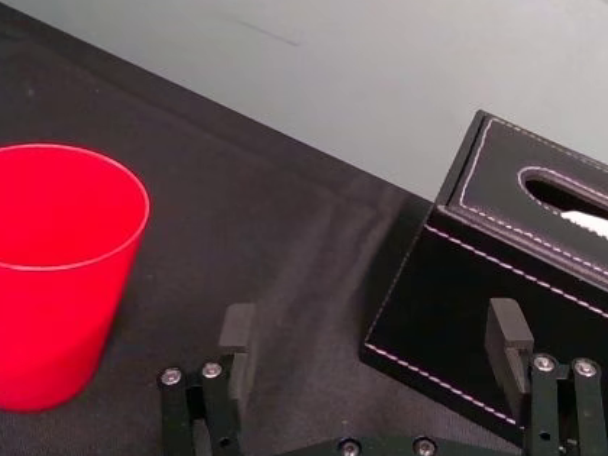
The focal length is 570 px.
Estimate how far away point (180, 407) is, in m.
0.145
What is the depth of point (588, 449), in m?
0.131
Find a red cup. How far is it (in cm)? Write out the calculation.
Location: (38, 223)
Edge pixels: (25, 145), (82, 386)
Size in the image = sqrt((82 - 25)^2 + (386 - 145)^2) = 248 px
Physical size ≈ 9.2 cm
Depth = focal length * physical size / size in the image = 570 * 9.2 / 248 = 21.1 cm
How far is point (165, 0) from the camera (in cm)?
74.7
